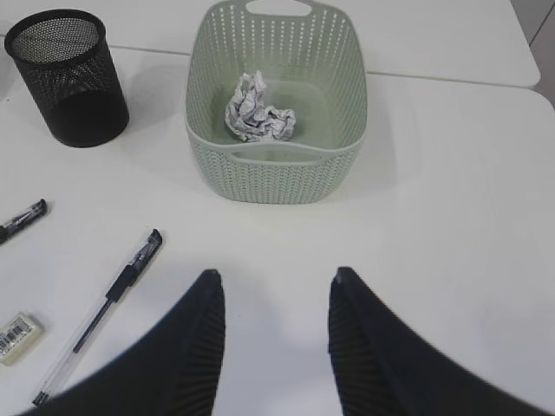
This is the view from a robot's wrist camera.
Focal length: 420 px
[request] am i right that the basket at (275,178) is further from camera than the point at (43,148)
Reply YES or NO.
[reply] NO
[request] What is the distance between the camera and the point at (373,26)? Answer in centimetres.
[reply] It's roughly 58.1 centimetres from the lens.
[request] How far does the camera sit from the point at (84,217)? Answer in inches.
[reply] I'd say 15.1 inches.
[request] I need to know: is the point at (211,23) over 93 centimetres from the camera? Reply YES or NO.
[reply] NO
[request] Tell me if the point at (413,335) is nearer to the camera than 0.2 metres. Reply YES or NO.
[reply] YES
